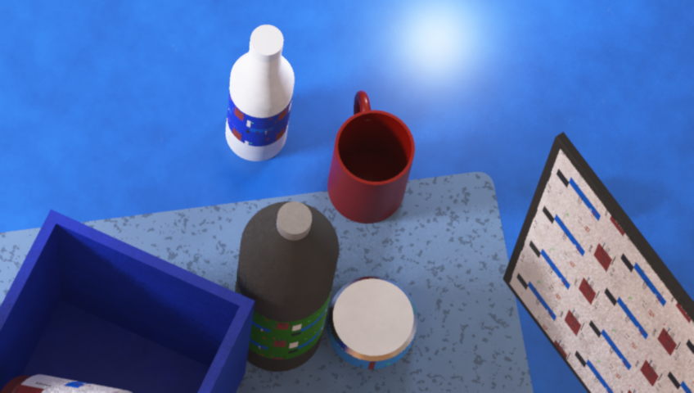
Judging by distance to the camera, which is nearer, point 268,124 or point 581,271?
point 581,271

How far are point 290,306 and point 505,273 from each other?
23.1cm

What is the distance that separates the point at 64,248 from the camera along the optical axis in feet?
8.968

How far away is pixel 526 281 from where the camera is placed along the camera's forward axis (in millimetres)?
2760

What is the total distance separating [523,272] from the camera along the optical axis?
9.034 ft

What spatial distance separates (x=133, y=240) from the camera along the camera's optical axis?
9.550ft

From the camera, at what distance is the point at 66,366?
2859mm

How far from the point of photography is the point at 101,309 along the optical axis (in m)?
2.853

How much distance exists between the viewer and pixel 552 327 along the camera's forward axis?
2.772 m

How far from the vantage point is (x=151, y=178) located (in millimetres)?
2934

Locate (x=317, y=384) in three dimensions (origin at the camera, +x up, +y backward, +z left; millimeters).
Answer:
(-179, -2874, 28)

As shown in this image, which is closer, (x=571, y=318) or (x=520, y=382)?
(x=571, y=318)

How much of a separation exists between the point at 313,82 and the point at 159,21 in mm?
165

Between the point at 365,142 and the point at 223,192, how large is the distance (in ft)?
0.483

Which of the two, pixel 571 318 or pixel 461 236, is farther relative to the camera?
pixel 461 236

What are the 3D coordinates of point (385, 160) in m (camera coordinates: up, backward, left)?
(0.036, -2.954, -0.037)

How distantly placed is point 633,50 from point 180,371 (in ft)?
1.854
